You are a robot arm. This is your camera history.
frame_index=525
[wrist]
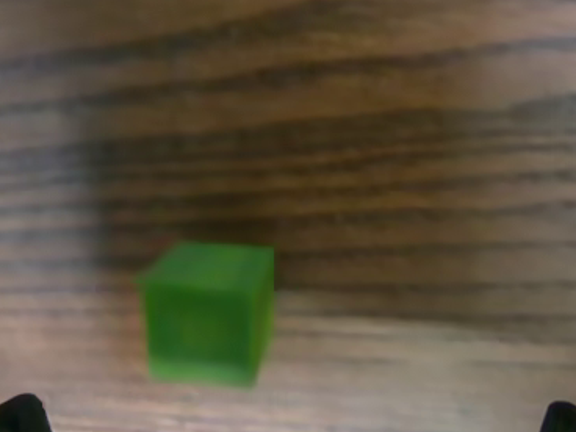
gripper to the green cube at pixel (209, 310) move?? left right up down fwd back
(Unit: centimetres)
left by 1.8 / up by 1.3 / forward by 2.1
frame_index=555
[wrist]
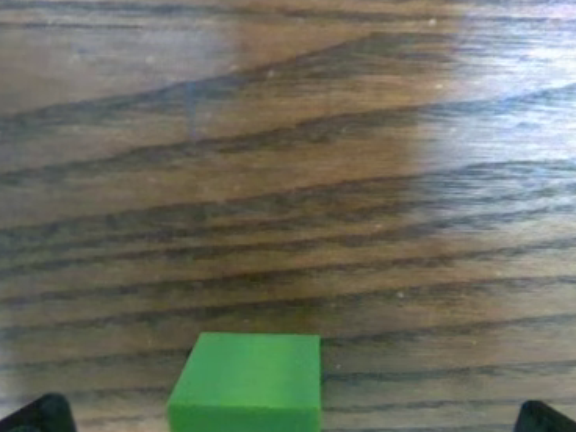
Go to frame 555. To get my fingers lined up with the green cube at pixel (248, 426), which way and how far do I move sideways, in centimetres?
left by 0.7
